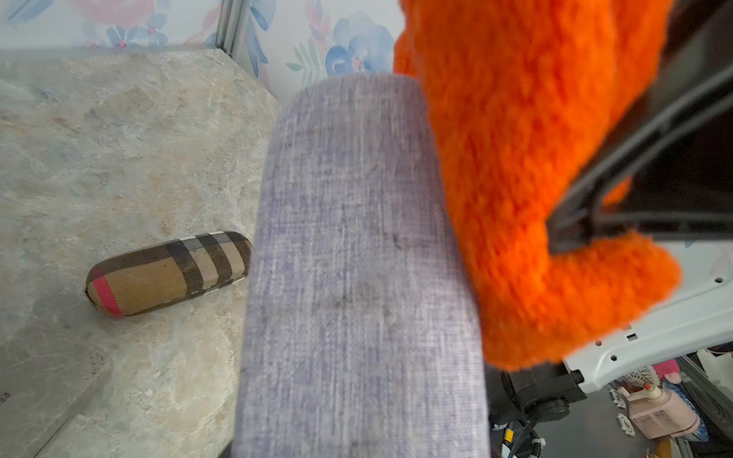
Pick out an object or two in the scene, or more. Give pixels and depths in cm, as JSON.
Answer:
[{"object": "lavender-grey fabric eyeglass case", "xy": [360, 288], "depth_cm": 7.3}, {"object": "fluffy orange cloth", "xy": [521, 136], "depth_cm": 5.6}, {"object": "brown plaid eyeglass case", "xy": [168, 272], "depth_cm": 31.3}]

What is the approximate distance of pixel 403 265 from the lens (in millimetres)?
74

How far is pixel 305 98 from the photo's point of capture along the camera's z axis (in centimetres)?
9.0

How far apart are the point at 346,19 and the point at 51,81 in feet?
1.53

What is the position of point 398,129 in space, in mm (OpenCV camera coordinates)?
(8, -23, 86)

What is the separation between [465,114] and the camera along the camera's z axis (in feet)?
0.20

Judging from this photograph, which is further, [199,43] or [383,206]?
[199,43]

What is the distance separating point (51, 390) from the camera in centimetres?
21.9

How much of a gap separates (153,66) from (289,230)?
0.62 metres

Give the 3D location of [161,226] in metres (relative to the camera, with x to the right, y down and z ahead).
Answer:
(-0.240, -0.002, 0.379)

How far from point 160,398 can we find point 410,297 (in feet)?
1.01

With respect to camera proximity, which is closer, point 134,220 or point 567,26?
point 567,26

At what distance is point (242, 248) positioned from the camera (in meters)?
0.38

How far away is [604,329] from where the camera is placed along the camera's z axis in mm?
70

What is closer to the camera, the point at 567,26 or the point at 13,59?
the point at 567,26

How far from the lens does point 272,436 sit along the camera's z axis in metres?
0.07

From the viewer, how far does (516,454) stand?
441mm

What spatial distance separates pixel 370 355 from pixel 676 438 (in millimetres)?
924
